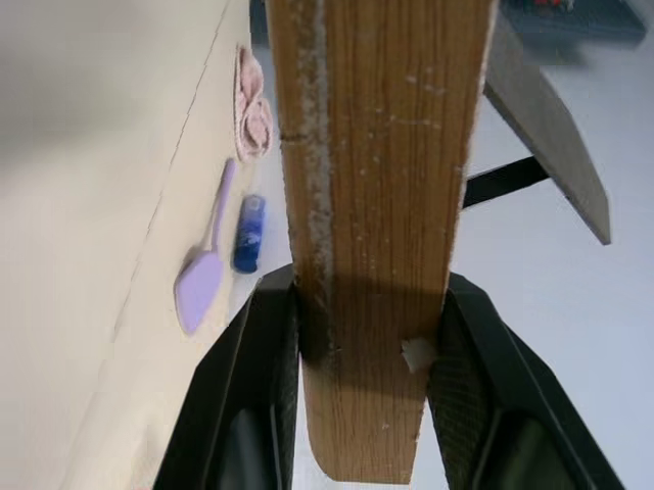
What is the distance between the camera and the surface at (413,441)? about 104 millimetres
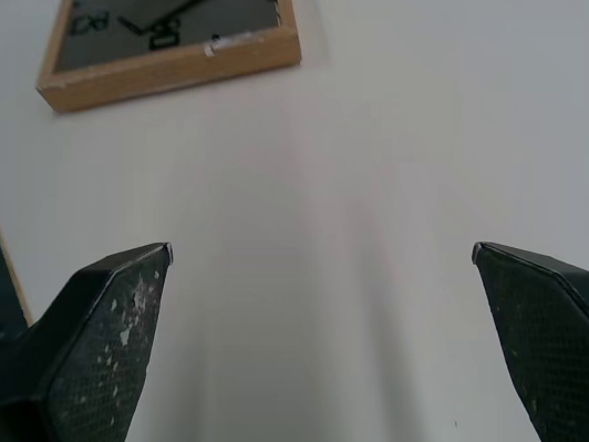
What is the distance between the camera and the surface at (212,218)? about 202 millimetres
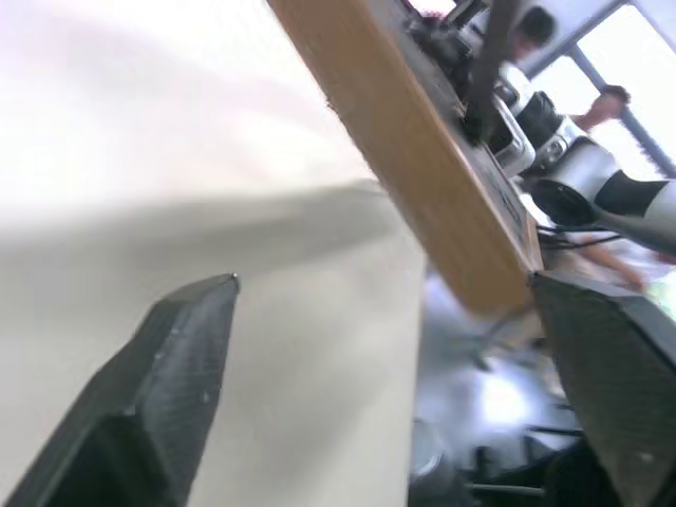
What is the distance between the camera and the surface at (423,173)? about 116 millimetres
